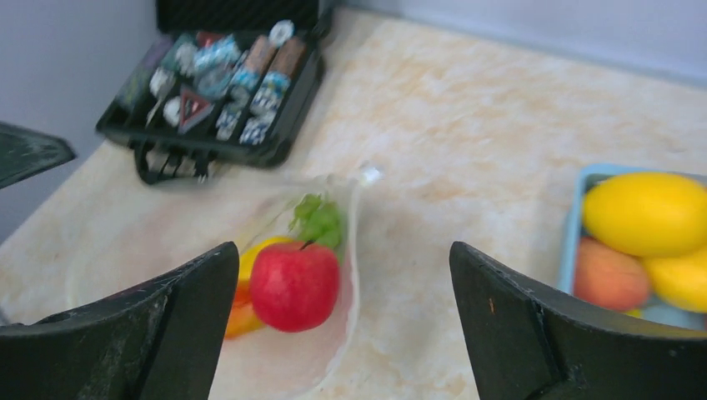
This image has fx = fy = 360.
I need to center on the red apple seen at x=295, y=267. Shift left or right?
left
I need to center on the light-blue basket seen at x=661, y=312. Shift left or right?
right
would 4.2 cm of forward travel leave the gripper short of the red apple seen at x=295, y=267
Return a boolean.
True
